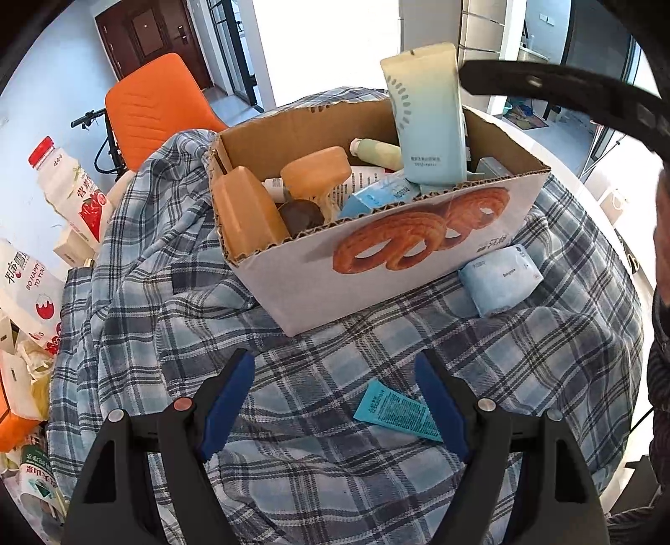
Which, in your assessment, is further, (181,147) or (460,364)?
(181,147)

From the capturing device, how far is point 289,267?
109mm

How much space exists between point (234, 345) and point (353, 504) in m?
0.129

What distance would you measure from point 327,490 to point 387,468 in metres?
0.037

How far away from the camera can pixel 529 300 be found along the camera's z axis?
16.1 centimetres

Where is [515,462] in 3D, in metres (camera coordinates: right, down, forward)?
(0.117, 0.114, 0.101)

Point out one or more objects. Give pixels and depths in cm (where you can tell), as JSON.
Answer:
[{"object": "pale blue tissue pack", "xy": [498, 278], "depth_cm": 16.2}, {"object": "blue plaid cloth", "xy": [336, 481], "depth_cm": 11.3}, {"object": "cardboard box", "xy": [418, 259], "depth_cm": 14.5}, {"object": "small teal tube", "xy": [396, 410], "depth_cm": 13.8}, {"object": "red-capped drink bottle", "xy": [66, 185]}]

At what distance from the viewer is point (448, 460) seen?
11.5 cm

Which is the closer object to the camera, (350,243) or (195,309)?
(350,243)

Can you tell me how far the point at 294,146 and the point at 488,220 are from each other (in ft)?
0.524

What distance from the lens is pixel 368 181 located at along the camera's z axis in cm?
17.9

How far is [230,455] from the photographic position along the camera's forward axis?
12.5cm

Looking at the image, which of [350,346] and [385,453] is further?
[350,346]

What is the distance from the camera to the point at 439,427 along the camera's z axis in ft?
0.248

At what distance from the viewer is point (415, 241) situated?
128 millimetres

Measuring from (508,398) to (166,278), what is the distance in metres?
0.283

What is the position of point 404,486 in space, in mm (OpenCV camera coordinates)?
(42, 116, 109)

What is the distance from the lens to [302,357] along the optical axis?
159mm
